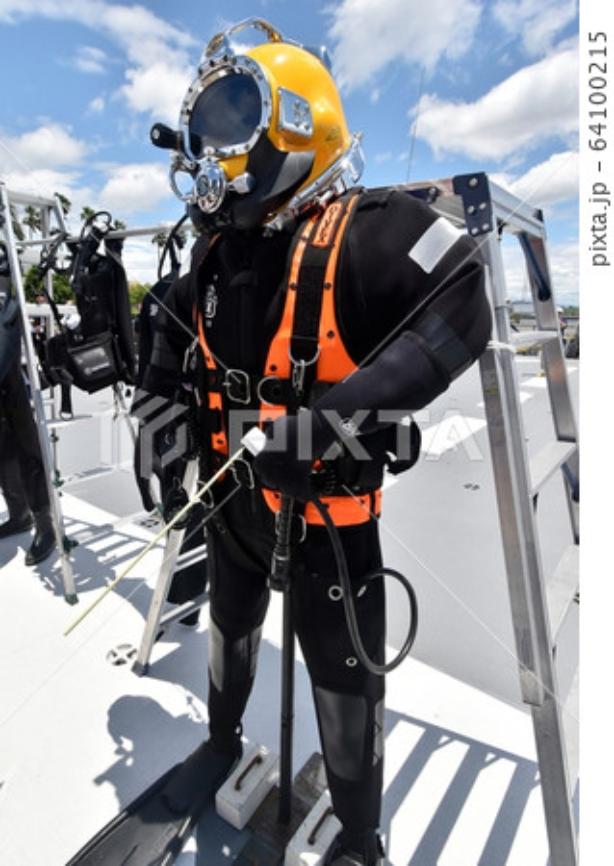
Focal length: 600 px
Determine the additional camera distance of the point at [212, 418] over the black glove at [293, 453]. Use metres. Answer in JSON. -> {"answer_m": 0.290}
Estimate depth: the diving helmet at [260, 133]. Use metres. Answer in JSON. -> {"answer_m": 1.006}
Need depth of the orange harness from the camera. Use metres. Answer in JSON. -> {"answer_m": 0.986}
